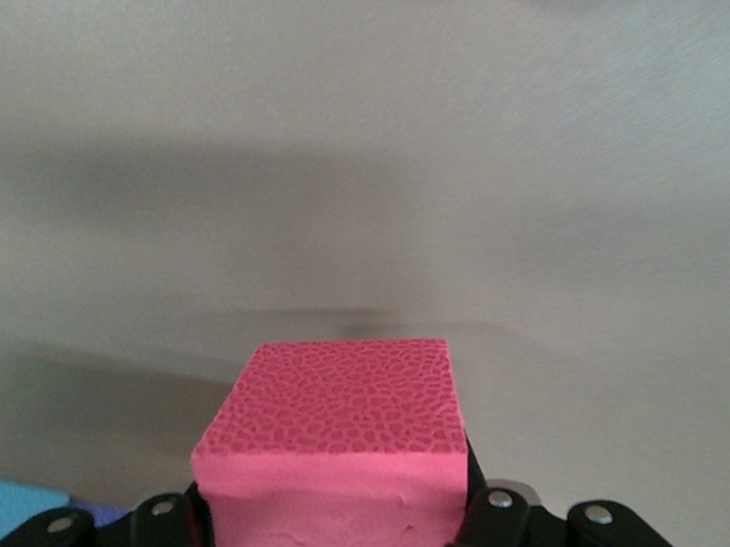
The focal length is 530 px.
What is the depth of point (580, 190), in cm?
19.0
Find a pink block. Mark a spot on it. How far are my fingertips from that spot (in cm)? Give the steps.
Where the fingertips would meet: pixel (348, 450), depth ≈ 16.4 cm
Pink block: pixel (329, 463), depth ≈ 11.1 cm
Forward = object depth − fingertip depth = 11.1 − 16.4 = -5.3 cm
Right of the fingertips ≈ 0.0 cm
Down from the fingertips ≈ -1.6 cm
Distance = √(forward² + right² + down²) = √((-5.3)² + 0.0² + (-1.6)²) = 5.5 cm
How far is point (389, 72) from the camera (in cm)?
18.5
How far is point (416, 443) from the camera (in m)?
0.114
